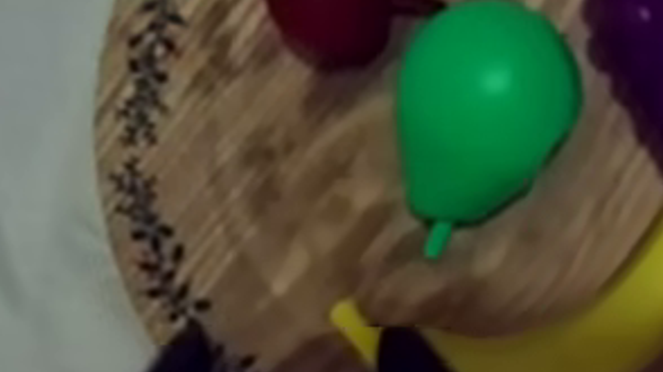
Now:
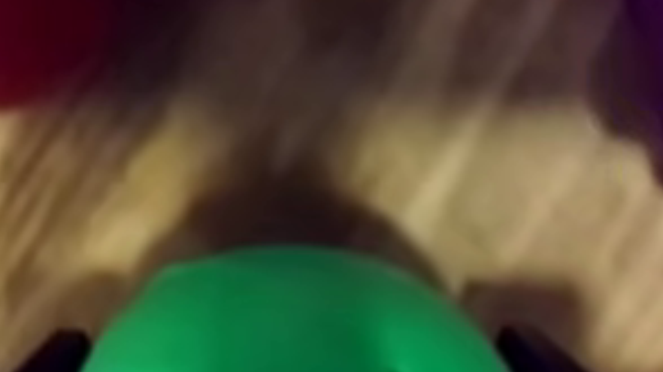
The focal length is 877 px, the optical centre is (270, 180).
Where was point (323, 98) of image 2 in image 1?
hidden
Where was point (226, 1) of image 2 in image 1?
out of view
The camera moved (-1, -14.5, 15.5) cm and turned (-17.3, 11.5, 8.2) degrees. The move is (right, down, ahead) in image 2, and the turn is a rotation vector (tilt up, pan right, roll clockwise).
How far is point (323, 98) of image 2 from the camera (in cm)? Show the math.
Match in image 1: hidden, so can't triangulate
Depth by eye ~ 15.8 cm
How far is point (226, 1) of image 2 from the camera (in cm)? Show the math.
Match in image 1: out of view, so can't triangulate
Depth by eye ~ 15.4 cm
